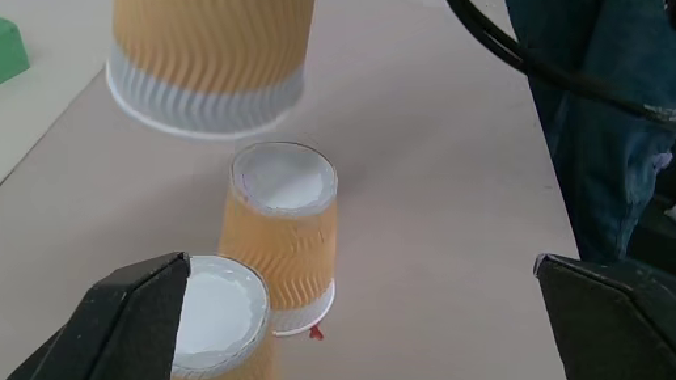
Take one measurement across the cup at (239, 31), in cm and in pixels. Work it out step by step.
Real size ~ 6.6 cm
Edges: (114, 19), (307, 39)
Size in the image = sqrt((307 - 114)**2 + (39 - 19)**2) = 194 px
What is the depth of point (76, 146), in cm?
37.9
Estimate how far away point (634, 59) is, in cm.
74.6
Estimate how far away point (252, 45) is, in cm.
16.7
